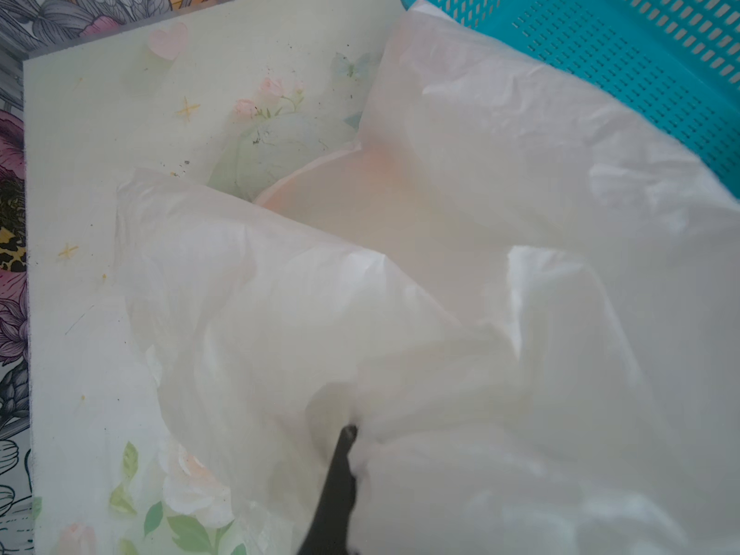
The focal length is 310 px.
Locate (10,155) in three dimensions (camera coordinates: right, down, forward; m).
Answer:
(-0.468, -0.148, 0.383)

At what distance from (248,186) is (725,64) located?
19.07 inches

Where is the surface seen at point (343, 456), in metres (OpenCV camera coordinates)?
(-0.006, 0.038, 0.072)

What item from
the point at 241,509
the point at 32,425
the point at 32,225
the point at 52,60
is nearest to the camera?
the point at 241,509

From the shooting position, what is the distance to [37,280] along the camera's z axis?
33.0 centimetres

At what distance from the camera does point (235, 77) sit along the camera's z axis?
13.96 inches

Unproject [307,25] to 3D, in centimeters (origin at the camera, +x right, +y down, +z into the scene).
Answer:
(-7.5, -28.2, 36.1)

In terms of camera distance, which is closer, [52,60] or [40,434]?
[40,434]

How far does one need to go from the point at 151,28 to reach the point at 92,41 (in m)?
0.096

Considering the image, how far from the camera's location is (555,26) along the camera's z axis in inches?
13.33

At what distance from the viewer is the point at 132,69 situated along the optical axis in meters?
0.362

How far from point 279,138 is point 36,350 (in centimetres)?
33.4

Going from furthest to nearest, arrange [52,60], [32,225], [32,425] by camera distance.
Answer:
[52,60]
[32,225]
[32,425]

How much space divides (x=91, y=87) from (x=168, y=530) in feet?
1.539

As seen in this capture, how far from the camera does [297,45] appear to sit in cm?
35.7

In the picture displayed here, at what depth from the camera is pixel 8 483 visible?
1.072 feet

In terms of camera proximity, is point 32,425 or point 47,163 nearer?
point 32,425

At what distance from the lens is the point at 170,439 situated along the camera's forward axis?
302 millimetres

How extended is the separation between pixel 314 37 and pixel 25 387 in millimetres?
518

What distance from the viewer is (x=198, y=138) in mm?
345

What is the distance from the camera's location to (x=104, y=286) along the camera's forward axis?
12.86 inches

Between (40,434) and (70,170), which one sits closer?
(40,434)

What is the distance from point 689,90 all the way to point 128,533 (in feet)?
2.238
